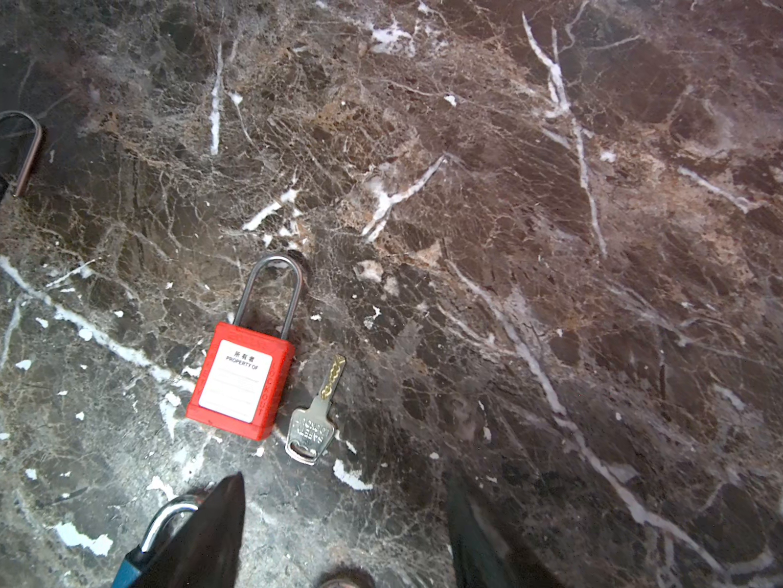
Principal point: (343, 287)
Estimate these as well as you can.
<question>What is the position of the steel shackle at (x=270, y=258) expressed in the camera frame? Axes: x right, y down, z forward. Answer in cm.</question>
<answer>(-4.0, -2.2, 18.3)</answer>
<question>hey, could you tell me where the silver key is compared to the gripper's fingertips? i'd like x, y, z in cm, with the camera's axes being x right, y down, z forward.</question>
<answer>(-1.4, 1.1, 7.5)</answer>
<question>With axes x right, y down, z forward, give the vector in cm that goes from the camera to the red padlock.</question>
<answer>(-4.7, 3.3, 16.0)</answer>
